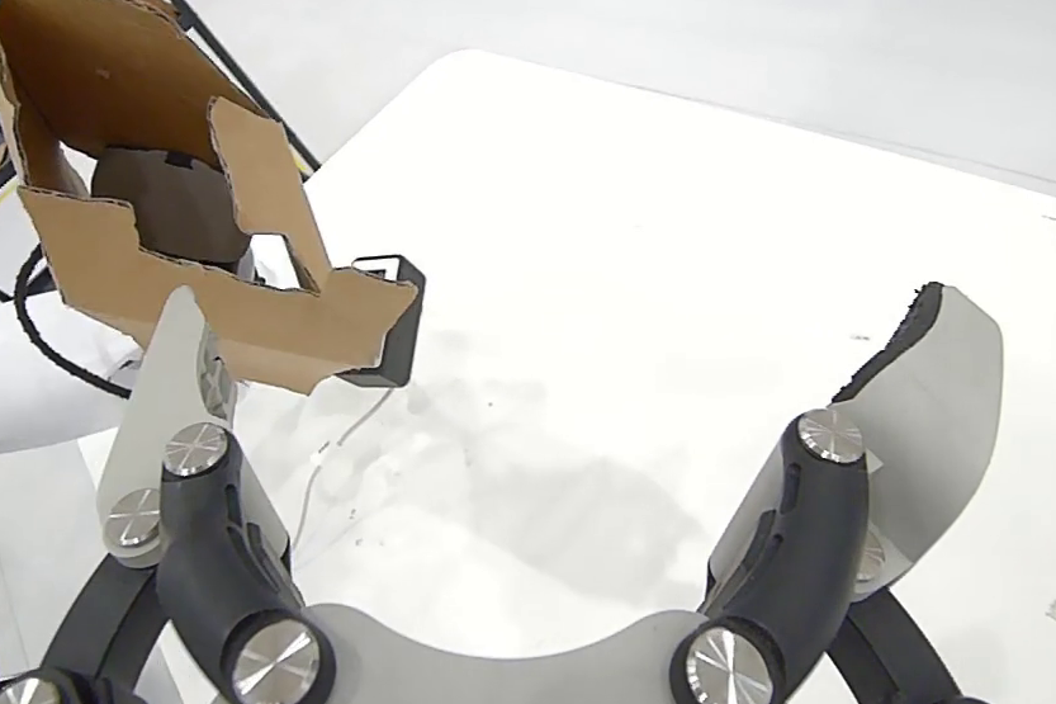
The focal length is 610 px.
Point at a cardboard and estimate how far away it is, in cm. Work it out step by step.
Pixel: (88, 69)
Edge pixels: (46, 258), (244, 94)
Size in the image = sqrt((244 - 46)**2 + (258 - 94)**2) = 257 px
Physical size ~ 6.4 cm
Depth = focal length * physical size / size in the image = 610 * 6.4 / 257 = 15.2 cm
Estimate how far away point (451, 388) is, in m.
0.46
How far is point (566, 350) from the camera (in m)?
0.44
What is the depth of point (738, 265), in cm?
43.3
